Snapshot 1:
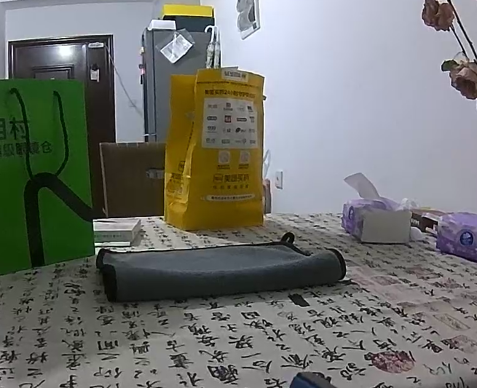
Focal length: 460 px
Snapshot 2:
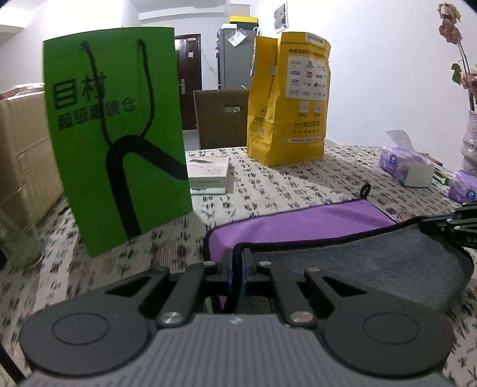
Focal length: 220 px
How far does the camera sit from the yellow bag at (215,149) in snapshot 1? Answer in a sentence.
The yellow bag at (215,149) in snapshot 1 has a depth from the camera of 33.9 inches.
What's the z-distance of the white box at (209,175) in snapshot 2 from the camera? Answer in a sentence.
The range from the camera to the white box at (209,175) in snapshot 2 is 15.7 inches.
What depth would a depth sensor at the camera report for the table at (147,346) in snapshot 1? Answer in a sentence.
The picture puts the table at (147,346) in snapshot 1 at a depth of 14.7 inches.
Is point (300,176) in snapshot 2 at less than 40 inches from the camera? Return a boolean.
true
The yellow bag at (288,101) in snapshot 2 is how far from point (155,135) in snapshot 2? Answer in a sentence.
The Euclidean distance from point (155,135) in snapshot 2 to the yellow bag at (288,101) in snapshot 2 measures 11.6 inches.
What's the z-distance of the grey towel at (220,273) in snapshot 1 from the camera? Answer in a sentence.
Along the camera's viewing axis, the grey towel at (220,273) in snapshot 1 is 20.2 inches out.
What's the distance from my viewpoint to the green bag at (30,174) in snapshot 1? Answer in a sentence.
The green bag at (30,174) in snapshot 1 lies at roughly 23.1 inches from the camera.
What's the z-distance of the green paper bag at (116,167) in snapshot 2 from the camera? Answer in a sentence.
Seen from the camera, the green paper bag at (116,167) in snapshot 2 lies at a depth of 9.2 inches.
